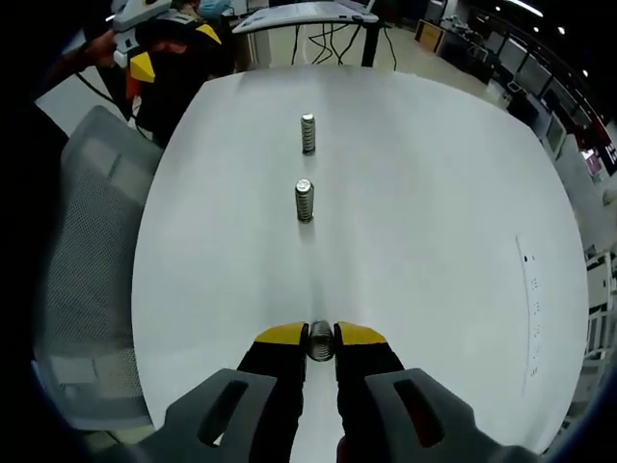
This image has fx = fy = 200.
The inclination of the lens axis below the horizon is 68 deg.
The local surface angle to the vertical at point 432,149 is 90 deg.
